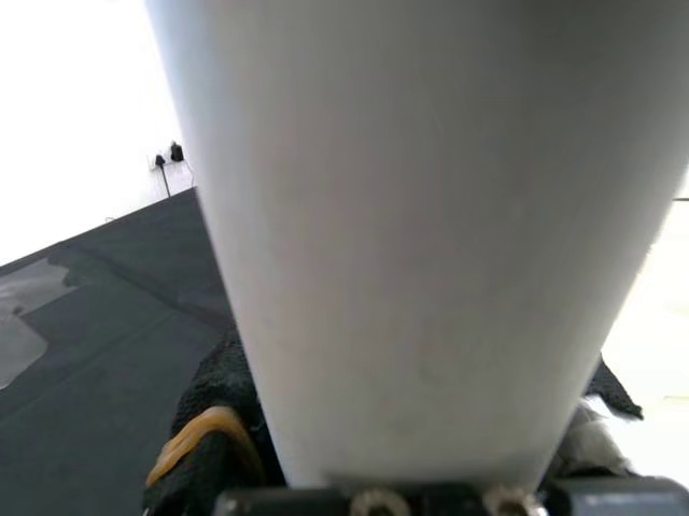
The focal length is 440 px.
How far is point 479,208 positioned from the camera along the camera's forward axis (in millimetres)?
44

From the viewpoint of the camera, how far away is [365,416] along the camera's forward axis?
61 millimetres

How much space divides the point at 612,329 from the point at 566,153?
33mm

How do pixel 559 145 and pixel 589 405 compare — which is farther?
pixel 589 405

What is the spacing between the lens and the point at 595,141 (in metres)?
0.042

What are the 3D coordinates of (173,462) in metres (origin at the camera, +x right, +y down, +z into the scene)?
(-0.025, 0.031, 0.063)

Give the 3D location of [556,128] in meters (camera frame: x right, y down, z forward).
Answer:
(0.020, -0.012, 0.041)

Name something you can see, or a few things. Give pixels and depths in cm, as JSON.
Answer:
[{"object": "leg", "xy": [420, 238], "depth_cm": 4.6}]

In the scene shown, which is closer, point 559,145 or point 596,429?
point 559,145

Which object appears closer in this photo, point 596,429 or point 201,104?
point 201,104

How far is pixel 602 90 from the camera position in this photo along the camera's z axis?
0.040 m

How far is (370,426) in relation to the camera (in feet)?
0.203

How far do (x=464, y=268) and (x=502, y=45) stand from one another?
0.022 metres

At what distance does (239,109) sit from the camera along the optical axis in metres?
0.043

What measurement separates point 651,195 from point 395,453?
0.048 m

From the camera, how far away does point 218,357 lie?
0.071 metres

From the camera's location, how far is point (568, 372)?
6.0cm

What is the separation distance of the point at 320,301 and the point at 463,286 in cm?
1.7
